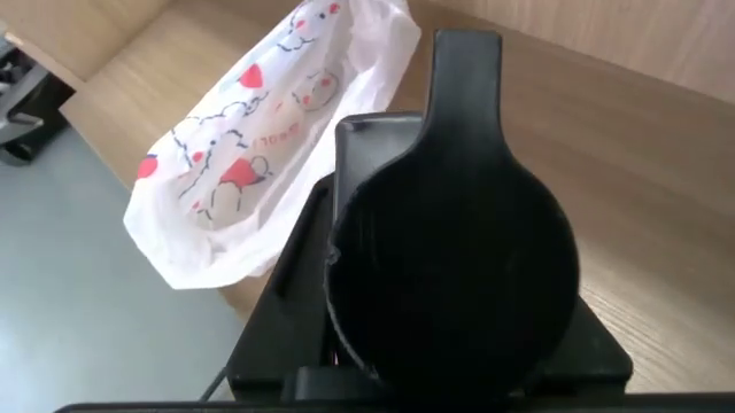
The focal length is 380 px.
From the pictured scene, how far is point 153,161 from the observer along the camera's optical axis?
318 mm

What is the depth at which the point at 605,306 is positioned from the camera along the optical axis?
0.281 m

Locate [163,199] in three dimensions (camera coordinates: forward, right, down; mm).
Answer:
(321, -175, -3)

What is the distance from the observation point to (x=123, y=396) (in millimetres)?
1134

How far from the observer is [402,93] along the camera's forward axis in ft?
1.393

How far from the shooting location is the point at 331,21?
401 mm

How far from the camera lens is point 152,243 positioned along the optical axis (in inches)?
12.21

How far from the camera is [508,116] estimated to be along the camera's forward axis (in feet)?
1.229

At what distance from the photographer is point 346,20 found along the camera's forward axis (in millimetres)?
419

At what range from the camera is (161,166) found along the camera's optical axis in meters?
0.315
